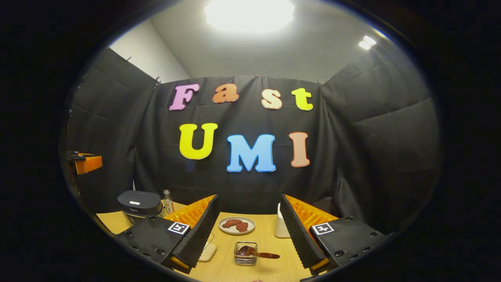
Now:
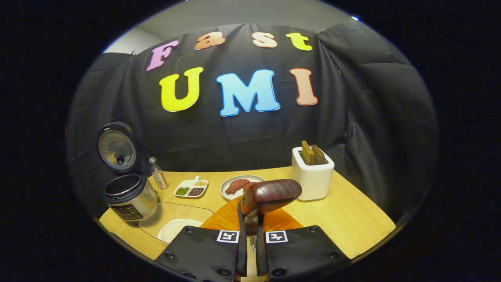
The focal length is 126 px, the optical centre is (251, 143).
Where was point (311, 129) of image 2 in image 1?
[302, 185]
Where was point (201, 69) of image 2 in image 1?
[216, 125]
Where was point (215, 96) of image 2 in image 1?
[224, 153]
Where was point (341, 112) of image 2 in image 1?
[330, 169]
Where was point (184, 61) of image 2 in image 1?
[203, 112]
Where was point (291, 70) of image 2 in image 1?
[290, 134]
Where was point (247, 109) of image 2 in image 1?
[249, 169]
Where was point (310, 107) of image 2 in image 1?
[303, 167]
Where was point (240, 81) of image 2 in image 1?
[246, 143]
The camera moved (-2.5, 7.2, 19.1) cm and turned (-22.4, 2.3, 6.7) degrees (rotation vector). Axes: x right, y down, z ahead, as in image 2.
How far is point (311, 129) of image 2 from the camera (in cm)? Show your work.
Match in image 1: (302, 185)
Lens distortion: too large to triangulate
Estimated depth: about 75.1 cm
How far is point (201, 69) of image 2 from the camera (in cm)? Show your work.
Match in image 1: (216, 125)
Lens distortion: too large to triangulate
Estimated depth: about 61.8 cm
